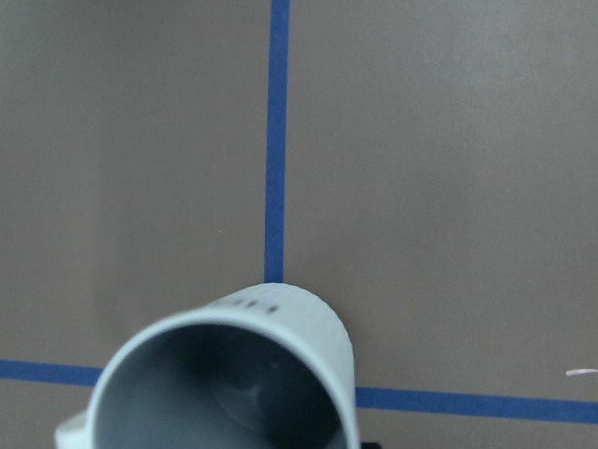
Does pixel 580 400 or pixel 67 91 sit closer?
pixel 580 400

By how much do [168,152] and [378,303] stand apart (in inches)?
5.32

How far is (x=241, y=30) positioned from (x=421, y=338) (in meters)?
0.18

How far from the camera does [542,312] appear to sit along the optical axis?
0.729ft

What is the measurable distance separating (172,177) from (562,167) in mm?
197

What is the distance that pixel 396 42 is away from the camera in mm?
237

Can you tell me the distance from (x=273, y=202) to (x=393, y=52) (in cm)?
9.9

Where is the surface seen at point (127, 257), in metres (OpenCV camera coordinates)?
(-0.091, 0.017, 0.245)

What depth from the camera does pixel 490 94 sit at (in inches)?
9.08

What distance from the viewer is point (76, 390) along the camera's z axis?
0.24 m

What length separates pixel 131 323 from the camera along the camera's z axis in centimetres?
24.3

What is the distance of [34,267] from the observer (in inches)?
9.86

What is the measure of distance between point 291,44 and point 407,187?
9.7 centimetres

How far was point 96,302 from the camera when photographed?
0.806 ft

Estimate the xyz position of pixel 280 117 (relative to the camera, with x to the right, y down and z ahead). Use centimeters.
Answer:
(-1.0, -5.6, 24.1)

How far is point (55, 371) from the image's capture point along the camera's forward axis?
245 mm

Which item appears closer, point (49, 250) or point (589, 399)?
point (589, 399)

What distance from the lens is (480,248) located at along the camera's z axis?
227 mm

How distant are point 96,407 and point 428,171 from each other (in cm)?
18.1

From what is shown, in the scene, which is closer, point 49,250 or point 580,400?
point 580,400

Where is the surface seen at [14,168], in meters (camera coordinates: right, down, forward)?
(-0.158, -0.031, 0.255)
